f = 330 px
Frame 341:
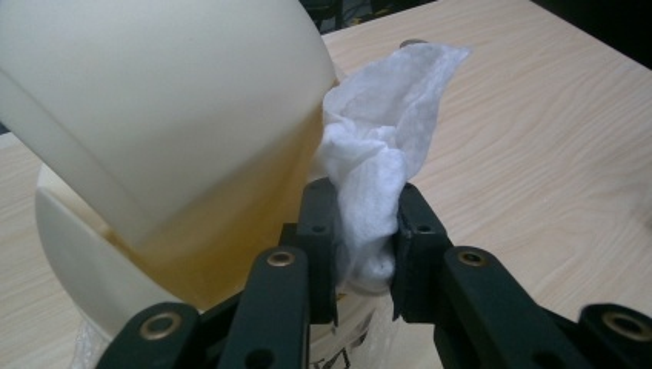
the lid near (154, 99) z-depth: 0.078 meters.
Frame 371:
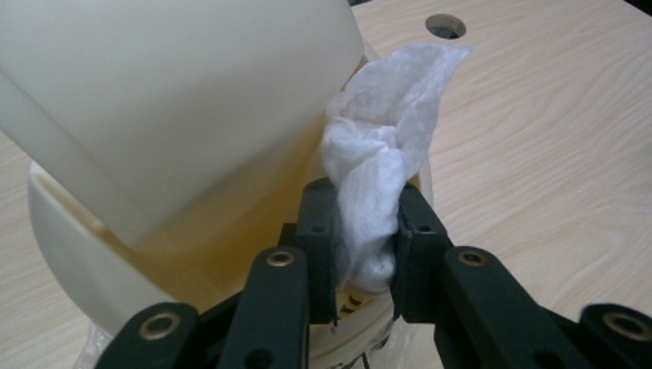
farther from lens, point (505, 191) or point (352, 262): Point (505, 191).
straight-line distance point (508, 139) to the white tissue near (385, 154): 0.276 meters.
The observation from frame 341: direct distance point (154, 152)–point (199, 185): 0.014 meters.
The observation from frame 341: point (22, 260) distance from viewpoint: 0.257 meters.
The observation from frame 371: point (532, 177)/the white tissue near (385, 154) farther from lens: Point (532, 177).
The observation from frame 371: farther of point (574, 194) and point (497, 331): Point (574, 194).
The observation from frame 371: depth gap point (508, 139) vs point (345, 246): 0.228 meters.
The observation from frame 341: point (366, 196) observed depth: 0.088 meters.
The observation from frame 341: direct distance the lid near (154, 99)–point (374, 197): 0.058 meters.
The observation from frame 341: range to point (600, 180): 0.328 meters.
